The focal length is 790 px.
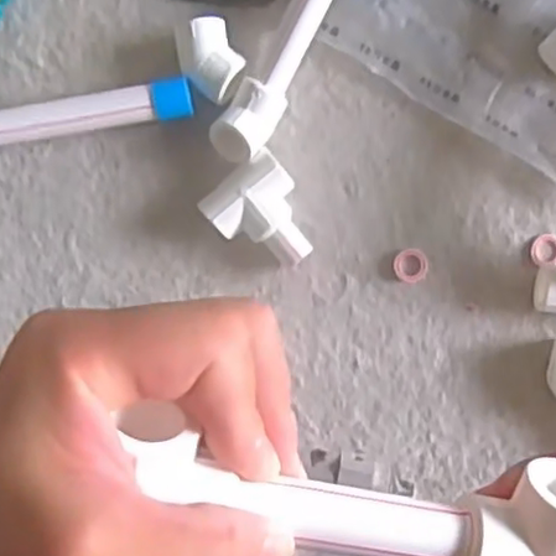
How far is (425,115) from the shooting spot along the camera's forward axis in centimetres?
48.7

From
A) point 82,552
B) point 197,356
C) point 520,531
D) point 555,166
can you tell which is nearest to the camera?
point 82,552

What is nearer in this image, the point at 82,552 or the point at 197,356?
the point at 82,552

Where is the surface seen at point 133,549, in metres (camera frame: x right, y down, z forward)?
(-0.034, 0.063, 0.180)

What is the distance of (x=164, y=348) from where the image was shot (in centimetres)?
19.9

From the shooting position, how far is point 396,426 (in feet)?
1.64

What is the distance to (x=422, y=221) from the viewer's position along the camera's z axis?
0.49 metres

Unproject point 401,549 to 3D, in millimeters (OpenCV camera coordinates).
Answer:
(37, 80, 225)

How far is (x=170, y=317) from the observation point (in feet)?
0.66

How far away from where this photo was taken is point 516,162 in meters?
0.48

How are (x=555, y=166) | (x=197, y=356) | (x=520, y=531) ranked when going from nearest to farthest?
(x=197, y=356)
(x=520, y=531)
(x=555, y=166)

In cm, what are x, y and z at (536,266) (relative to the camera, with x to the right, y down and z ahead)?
(16.3, -0.7, 49.0)

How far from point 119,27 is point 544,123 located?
0.869ft

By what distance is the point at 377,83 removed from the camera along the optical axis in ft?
1.60

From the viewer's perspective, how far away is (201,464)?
0.719 ft

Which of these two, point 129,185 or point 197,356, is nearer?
point 197,356

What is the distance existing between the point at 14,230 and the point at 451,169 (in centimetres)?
27.4

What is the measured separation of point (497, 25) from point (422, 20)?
0.05 metres

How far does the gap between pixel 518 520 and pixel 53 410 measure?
0.14 m

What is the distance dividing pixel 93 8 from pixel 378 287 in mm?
241

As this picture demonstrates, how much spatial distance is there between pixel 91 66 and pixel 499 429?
34.2cm

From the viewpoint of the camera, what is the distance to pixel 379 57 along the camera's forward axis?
48.4 cm
